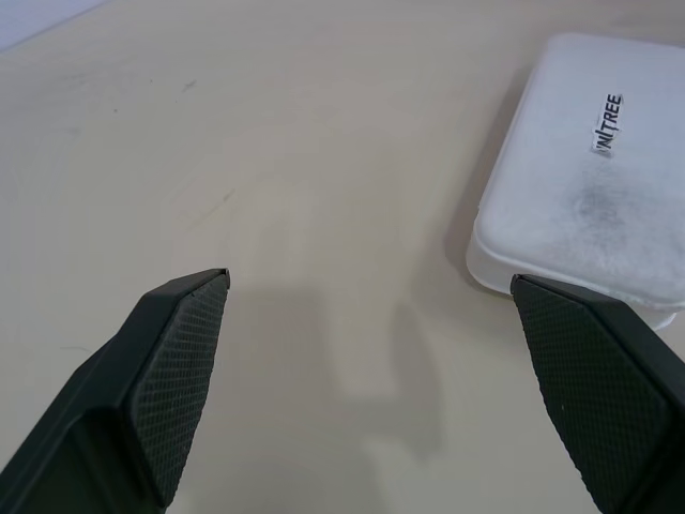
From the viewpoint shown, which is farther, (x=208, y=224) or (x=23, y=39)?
(x=23, y=39)

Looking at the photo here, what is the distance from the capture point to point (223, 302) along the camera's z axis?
9.9 centimetres

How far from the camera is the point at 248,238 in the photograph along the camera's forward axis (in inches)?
7.85

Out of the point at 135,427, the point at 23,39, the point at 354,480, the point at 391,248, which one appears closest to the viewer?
the point at 135,427

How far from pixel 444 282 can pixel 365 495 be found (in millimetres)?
87

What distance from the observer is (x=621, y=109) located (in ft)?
0.61

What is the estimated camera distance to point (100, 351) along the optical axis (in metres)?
0.07

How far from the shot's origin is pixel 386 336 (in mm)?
166

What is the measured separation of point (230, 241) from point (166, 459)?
13.9cm

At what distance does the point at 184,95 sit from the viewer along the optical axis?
10.76 inches

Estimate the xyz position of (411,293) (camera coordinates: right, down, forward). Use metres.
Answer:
(0.029, 0.015, 0.177)

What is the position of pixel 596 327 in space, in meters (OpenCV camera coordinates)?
(0.043, 0.012, 0.071)

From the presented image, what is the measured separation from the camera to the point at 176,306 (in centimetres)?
7.3

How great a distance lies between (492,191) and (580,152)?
0.138 ft

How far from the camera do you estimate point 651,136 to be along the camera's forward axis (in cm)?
17.4

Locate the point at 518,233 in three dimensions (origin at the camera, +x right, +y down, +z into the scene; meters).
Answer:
(0.063, -0.009, 0.150)

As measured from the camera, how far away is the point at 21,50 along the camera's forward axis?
0.33m

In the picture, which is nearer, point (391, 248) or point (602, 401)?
point (602, 401)

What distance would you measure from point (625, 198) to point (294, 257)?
0.440ft

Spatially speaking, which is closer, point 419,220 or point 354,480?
point 354,480

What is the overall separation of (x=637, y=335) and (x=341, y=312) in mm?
118

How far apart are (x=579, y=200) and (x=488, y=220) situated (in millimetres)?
35

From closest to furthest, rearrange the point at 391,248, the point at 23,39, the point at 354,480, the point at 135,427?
1. the point at 135,427
2. the point at 354,480
3. the point at 391,248
4. the point at 23,39
